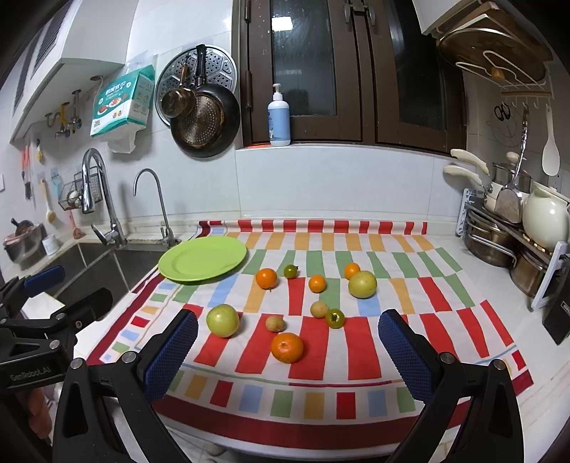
1. Quick one: depth of pixel (361, 119)? Give it in centimeters. Roughly is fine. Digits only.
56
2. From pixel (277, 414), how far is pixel (361, 119)? Give it in centimeters. Roughly is fine. Digits only.
72
3. Work out how far pixel (277, 414) is from the camera's viewpoint. Give it in centimeters. Roughly is fine. Digits only.
19
4. Can you tell if pixel (267, 230) is closer to the camera than pixel (259, 357)? Return a boolean.
False
5. Pixel (287, 407) or pixel (401, 196): which one is farther away from the camera?
pixel (401, 196)
